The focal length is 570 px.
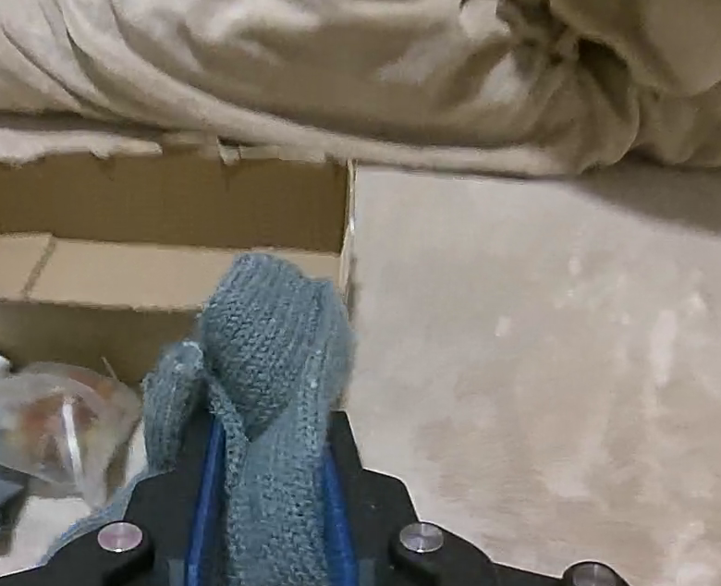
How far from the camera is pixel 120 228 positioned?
1.101 feet

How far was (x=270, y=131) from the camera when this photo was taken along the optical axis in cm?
42.1

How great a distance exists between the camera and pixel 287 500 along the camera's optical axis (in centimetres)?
10.5

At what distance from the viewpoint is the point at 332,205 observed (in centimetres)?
32.5

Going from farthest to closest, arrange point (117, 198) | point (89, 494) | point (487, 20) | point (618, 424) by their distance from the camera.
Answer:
point (487, 20) → point (117, 198) → point (618, 424) → point (89, 494)

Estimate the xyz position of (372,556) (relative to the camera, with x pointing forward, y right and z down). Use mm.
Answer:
(74, 3, 37)

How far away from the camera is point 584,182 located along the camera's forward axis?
0.444 m

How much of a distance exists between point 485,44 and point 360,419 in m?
0.285

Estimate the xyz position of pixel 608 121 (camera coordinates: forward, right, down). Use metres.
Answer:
(0.434, 0.214, -0.140)

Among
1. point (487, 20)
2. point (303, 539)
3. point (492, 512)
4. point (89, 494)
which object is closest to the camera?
point (303, 539)

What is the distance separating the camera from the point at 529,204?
415mm

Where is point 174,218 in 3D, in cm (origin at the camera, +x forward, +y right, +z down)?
(33.0, -11.2, -4.5)

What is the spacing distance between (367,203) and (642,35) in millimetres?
261

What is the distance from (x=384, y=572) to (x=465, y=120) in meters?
0.392

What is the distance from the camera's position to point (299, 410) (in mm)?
117

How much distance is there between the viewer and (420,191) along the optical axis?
0.415 m

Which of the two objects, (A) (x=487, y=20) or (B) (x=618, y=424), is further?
(A) (x=487, y=20)

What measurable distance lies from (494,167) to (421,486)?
272 mm

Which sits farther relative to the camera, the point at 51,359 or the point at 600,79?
the point at 600,79

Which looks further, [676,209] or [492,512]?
[676,209]

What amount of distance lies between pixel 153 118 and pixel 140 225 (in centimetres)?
14.4

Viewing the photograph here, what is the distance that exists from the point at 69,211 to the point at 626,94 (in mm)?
441

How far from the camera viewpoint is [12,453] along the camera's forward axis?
8.05 inches
